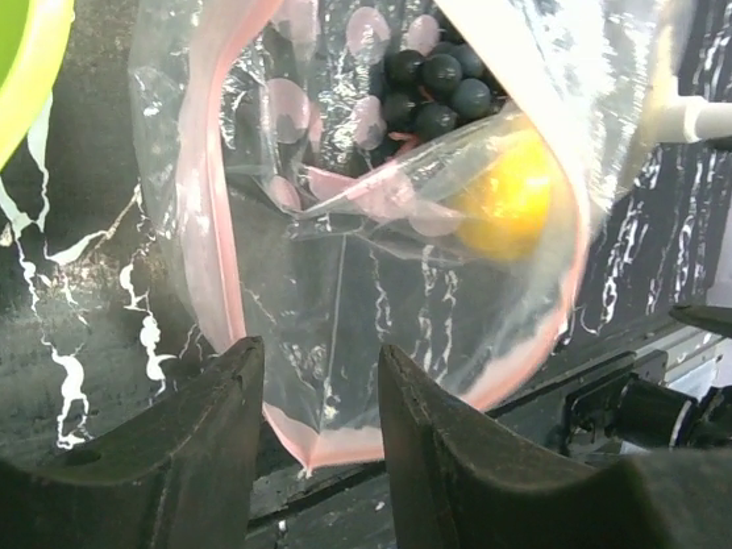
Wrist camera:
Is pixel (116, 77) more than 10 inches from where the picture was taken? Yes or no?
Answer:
no
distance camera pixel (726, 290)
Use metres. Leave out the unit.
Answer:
0.750
